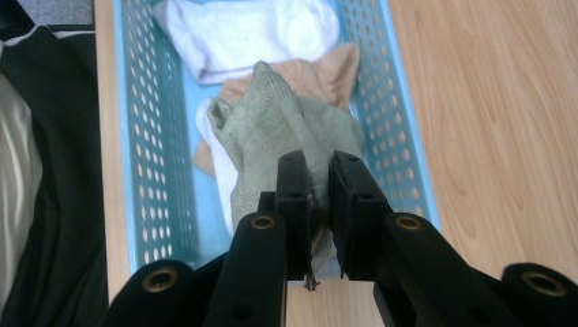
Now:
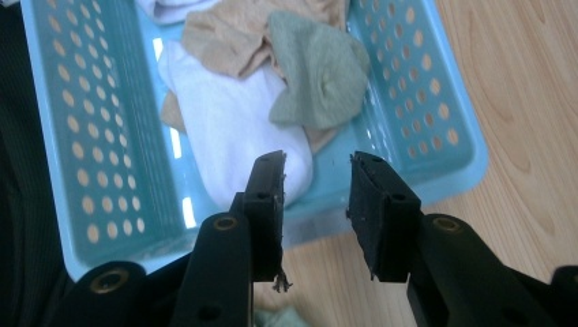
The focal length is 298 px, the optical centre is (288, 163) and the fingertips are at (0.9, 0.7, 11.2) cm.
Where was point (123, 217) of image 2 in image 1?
[161, 243]
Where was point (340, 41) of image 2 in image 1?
[344, 123]
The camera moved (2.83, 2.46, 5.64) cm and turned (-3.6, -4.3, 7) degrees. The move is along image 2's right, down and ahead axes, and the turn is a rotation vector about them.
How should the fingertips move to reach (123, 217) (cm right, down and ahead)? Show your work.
In image 1: (161, 243)
Lens distortion: small
Without the rotation = (161, 243) rotated by (3.6, 4.3, -7) degrees = (197, 234)
Parallax in x = 197 − 123 = 74 px
Pixels from centre = 197 − 288 = -91 px
Depth = (focal length × move right − pixels from centre × move ahead) ÷ parallax = (298 × 2.83 − (-91) × 5.64) ÷ 74 = (843.34 − (-513.24)) ÷ 74 = 1356.58 ÷ 74 = 18.3 cm
Right of the camera = (x − centre x) × depth ÷ focal length = (123 − 288) × 18.3 ÷ 298 = -10.1 cm
Down from the camera = (y − centre y) × depth ÷ focal length = (217 − 163) × 18.3 ÷ 298 = 3.3 cm
From the fingertips = (right, down, depth) − fingertips = (-10.1, 3.3, 18.3) − (0.9, 0.7, 11.2) = (-11.0, 2.6, 7.1) cm
Between the fingers? no
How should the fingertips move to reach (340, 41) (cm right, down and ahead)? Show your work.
In image 1: (344, 123)
Lens distortion: small
Without the rotation = (344, 123) rotated by (3.6, 4.3, -7) degrees = (362, 95)
Parallax in y = 95 − 41 = 54 px
Pixels from centre = 95 − 163 = -68 px
Depth = (focal length × move down − pixels from centre × move ahead) ÷ parallax = (298 × 2.46 − (-68) × 5.64) ÷ 54 = (733.08 − (-383.52)) ÷ 54 = 1116.6 ÷ 54 = 20.7 cm
Right of the camera = (x − centre x) × depth ÷ focal length = (340 − 288) × 20.7 ÷ 298 = 3.6 cm
Down from the camera = (y − centre y) × depth ÷ focal length = (41 − 163) × 20.7 ÷ 298 = -8.5 cm
From the fingertips = (right, down, depth) − fingertips = (3.6, -8.5, 20.7) − (0.9, 0.7, 11.2) = (2.7, -9.2, 9.5) cm
Between the fingers? no
